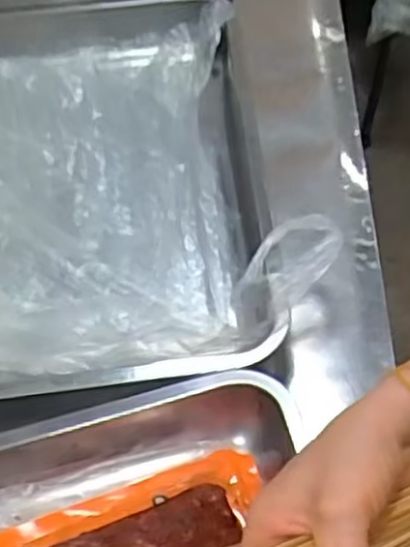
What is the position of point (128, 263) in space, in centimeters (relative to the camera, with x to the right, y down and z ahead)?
(-5.7, -0.6, 58.4)

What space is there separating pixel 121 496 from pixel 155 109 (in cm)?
34.0

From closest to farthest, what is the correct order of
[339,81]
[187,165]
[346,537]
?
1. [346,537]
2. [187,165]
3. [339,81]

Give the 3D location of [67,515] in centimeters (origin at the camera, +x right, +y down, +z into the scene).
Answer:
(-8.6, 15.0, 46.2)

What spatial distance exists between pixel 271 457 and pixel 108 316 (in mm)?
144

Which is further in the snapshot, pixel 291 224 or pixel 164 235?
pixel 164 235

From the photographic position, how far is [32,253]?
1.961 ft

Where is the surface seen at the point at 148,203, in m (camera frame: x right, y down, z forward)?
(-0.043, -0.052, 0.612)

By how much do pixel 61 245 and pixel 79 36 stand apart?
228 mm

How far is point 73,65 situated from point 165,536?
436 mm

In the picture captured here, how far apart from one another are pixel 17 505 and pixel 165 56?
416mm

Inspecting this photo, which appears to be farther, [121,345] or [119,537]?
[121,345]

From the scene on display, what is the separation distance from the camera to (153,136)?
0.652 metres

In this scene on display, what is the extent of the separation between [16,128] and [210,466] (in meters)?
0.348

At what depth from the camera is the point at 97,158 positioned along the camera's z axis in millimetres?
646

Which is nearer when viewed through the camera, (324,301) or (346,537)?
(346,537)

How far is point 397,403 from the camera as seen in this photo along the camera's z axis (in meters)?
0.350

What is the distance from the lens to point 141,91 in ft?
2.289

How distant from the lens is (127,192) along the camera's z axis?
0.627 meters

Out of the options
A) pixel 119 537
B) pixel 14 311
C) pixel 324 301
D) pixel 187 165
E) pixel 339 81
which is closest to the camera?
pixel 119 537

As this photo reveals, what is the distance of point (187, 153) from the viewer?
62.5cm

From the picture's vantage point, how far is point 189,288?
55.5cm

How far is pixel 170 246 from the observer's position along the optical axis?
576 millimetres
